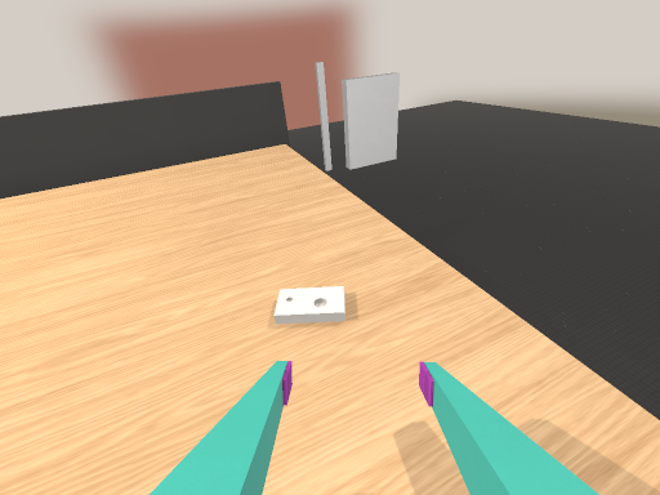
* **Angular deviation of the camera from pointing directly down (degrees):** 56
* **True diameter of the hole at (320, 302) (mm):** 12
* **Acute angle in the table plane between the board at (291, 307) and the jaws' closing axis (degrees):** 0
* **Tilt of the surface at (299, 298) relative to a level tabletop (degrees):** 0
